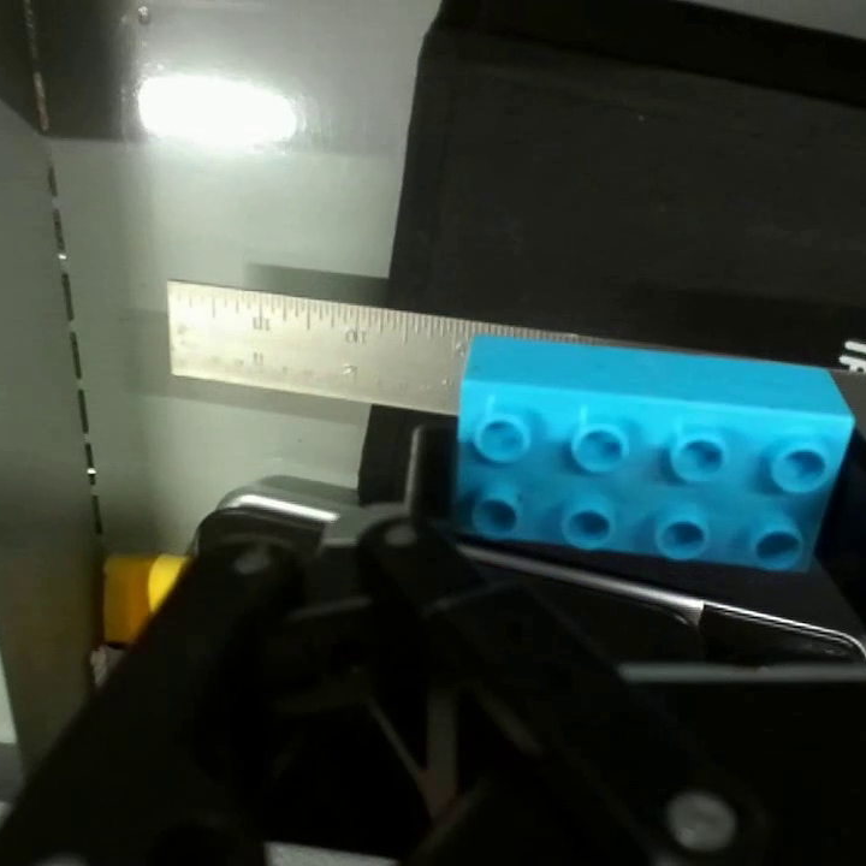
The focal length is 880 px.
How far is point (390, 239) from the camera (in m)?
0.235
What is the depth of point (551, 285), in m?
0.214
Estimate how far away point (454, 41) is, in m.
0.201
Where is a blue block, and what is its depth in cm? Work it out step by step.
Position in the image: (651, 454)
Endpoints: (457, 432), (837, 474)
Apparent size = √((837 - 457)² + (474 - 432)²) = 382 px
Actual size ≈ 6.3 cm
Depth = focal length × actual size / apparent size = 880 × 6.3 / 382 = 14.5 cm
